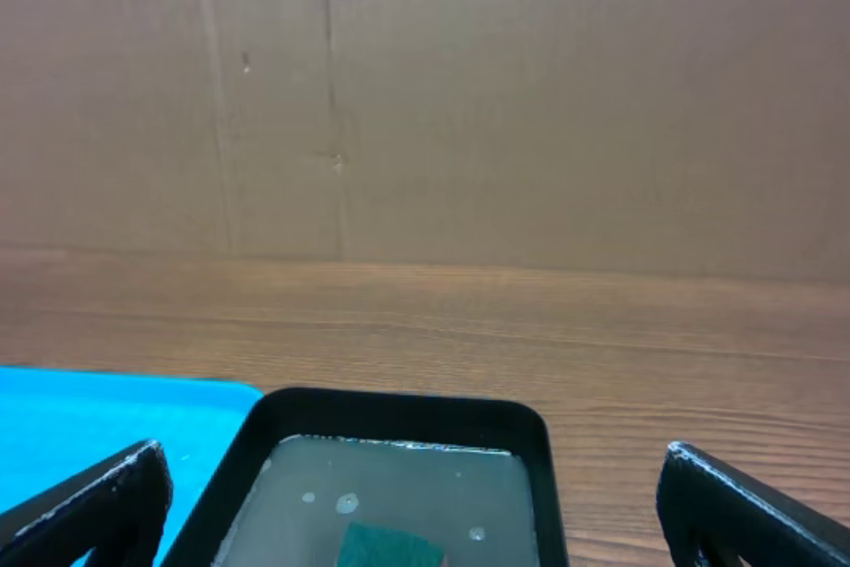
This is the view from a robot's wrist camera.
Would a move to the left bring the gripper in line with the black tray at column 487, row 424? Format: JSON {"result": false}
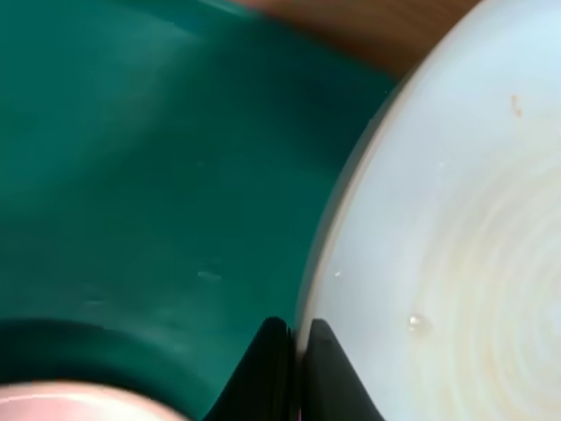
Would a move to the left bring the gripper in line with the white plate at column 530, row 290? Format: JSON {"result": false}
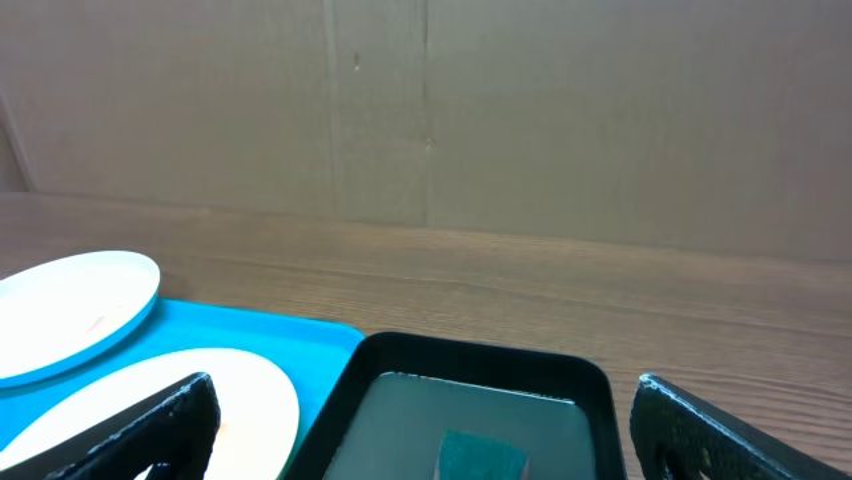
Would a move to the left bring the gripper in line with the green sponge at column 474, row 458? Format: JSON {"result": false}
